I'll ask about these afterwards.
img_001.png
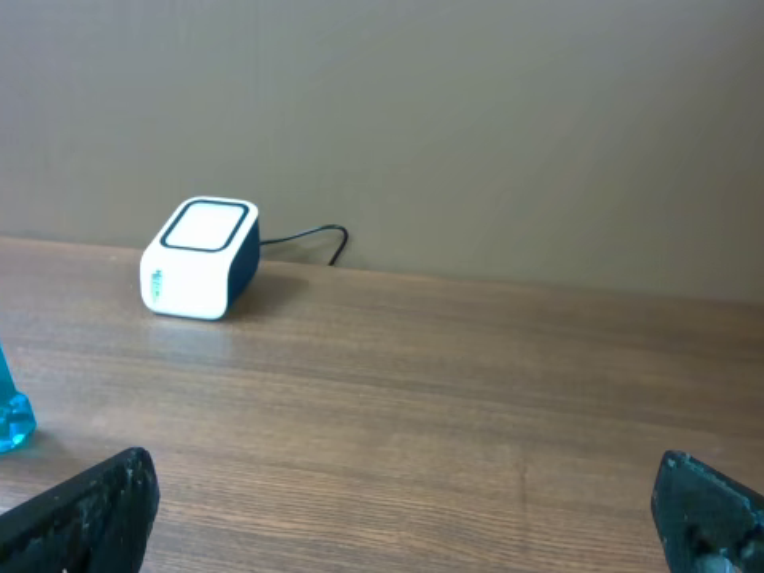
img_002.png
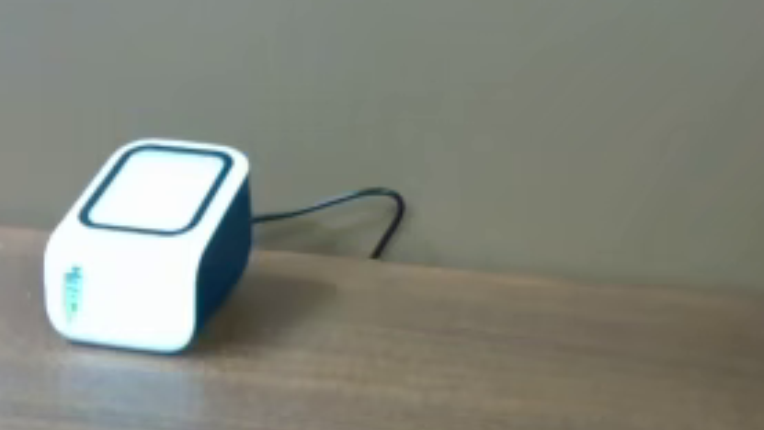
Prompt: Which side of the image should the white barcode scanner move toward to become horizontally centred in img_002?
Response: Right.

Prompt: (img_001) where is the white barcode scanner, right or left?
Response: Left.

